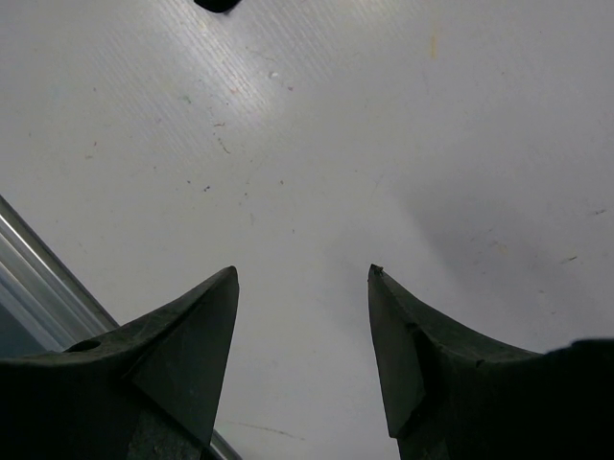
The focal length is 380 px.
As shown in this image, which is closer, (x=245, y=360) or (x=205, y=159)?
(x=205, y=159)

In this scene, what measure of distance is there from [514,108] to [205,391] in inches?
9.27

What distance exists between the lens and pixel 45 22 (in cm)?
28.1

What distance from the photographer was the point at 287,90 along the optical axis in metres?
0.260

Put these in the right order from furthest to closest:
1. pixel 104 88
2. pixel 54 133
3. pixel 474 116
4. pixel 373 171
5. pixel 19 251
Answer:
pixel 19 251 > pixel 54 133 > pixel 104 88 > pixel 373 171 > pixel 474 116

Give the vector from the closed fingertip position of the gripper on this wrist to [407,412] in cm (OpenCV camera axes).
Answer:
(2.6, 2.3, -6.4)

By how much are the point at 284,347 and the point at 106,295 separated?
0.182 meters

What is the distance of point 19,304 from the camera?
389mm

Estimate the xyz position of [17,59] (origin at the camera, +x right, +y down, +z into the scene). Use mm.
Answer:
(-236, -134, 297)

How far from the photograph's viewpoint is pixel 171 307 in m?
0.103

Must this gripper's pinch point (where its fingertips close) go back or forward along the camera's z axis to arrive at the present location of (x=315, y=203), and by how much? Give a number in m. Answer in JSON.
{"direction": "forward", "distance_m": 0.136}

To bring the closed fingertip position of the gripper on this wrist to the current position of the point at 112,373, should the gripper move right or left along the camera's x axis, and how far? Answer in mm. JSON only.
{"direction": "left", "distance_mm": 27}

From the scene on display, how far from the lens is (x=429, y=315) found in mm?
94

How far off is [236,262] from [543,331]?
246 mm

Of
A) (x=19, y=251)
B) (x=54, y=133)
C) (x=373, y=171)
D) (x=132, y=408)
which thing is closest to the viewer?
(x=132, y=408)

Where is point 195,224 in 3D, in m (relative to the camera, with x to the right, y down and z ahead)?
(-0.100, -0.003, 0.314)

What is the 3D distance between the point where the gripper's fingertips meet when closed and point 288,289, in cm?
17.2

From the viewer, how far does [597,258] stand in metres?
0.255

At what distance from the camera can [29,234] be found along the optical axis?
35.9 centimetres

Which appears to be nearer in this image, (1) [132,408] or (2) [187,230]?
(1) [132,408]

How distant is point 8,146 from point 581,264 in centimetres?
47.0

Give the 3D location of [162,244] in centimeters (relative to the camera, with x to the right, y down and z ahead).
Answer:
(-13.3, 1.4, 32.9)

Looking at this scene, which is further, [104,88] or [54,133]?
[54,133]

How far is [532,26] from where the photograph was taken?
0.714 feet

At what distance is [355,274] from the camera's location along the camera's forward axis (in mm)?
299

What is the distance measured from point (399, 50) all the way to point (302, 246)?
0.155 metres

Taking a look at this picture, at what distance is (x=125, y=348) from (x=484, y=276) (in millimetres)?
260
